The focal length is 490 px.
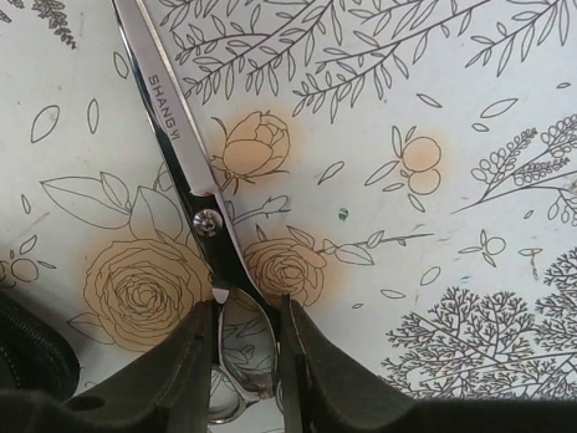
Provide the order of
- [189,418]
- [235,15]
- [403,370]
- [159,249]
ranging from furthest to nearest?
[403,370] > [159,249] > [235,15] > [189,418]

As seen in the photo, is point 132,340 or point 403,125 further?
point 132,340

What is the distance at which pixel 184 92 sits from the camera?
12.5cm

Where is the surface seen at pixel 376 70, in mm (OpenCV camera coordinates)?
(22, -36, 126)

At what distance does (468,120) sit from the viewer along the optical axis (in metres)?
0.13

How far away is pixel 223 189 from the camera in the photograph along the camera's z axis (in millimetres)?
135

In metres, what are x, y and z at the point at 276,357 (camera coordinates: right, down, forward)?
(-0.004, 0.046, 0.155)

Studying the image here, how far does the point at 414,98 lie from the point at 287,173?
0.04 m

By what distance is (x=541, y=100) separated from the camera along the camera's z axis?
0.13 metres

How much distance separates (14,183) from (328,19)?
0.309 ft

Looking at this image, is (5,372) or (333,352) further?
(5,372)

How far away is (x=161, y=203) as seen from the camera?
0.14 meters

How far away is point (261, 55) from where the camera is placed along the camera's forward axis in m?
0.12

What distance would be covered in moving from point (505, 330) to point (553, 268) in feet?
0.08

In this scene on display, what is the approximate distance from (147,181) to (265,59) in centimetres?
4.5

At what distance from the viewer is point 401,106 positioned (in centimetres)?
12.9

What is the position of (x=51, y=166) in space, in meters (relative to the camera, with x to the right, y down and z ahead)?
(-0.065, -0.014, 0.129)

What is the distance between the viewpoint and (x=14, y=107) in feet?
0.41

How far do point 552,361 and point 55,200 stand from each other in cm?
16.3

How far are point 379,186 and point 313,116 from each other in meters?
0.03

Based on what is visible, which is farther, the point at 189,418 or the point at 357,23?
the point at 357,23

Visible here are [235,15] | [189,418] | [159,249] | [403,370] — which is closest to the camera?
[189,418]

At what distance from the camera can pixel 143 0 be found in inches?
4.59
